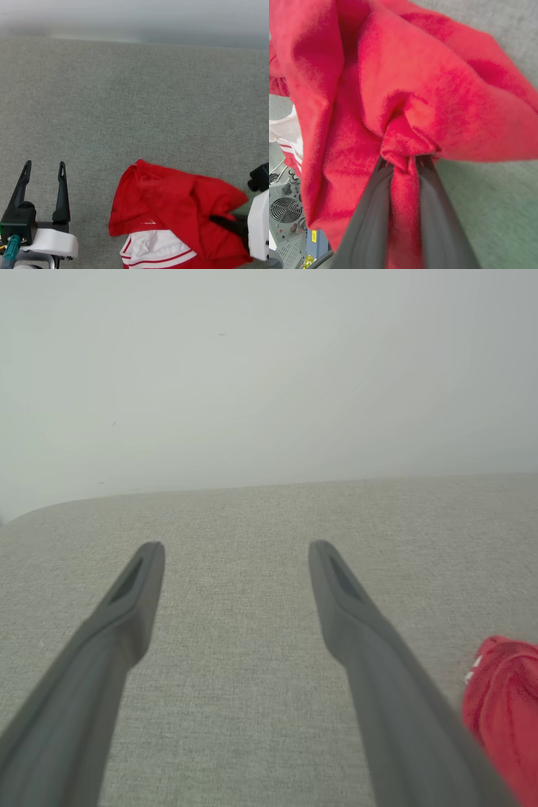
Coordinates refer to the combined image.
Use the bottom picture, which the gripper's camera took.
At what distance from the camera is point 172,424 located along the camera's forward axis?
0.627m

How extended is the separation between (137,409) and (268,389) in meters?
0.232

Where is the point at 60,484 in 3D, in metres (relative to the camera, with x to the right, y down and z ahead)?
(-0.423, -0.109, 0.717)

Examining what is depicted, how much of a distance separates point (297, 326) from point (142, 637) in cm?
56.2

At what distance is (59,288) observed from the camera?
51.4cm

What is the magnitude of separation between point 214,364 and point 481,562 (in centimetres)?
47.7

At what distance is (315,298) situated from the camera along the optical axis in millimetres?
508

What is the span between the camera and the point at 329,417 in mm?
602

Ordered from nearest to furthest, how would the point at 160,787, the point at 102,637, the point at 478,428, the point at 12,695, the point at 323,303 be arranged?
the point at 102,637
the point at 160,787
the point at 12,695
the point at 323,303
the point at 478,428

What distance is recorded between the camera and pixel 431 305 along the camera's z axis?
504 millimetres

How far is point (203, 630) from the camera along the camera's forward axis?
0.827 feet

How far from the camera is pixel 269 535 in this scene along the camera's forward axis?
1.138 feet

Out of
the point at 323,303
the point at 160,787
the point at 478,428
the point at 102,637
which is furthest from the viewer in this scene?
the point at 478,428

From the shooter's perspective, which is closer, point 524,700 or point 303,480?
point 524,700

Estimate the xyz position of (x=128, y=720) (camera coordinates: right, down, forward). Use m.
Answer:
(-0.079, 0.103, 0.204)

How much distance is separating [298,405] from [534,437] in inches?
15.42

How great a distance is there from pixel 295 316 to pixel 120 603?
1.840 feet

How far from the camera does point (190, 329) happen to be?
1.769 ft

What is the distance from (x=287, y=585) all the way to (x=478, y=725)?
0.146 metres

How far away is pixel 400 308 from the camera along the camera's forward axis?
0.509 metres

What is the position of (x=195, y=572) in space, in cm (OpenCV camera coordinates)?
(-6.2, 2.8, 30.7)

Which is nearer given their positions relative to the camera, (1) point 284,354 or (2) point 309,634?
(2) point 309,634

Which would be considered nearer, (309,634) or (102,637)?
(102,637)
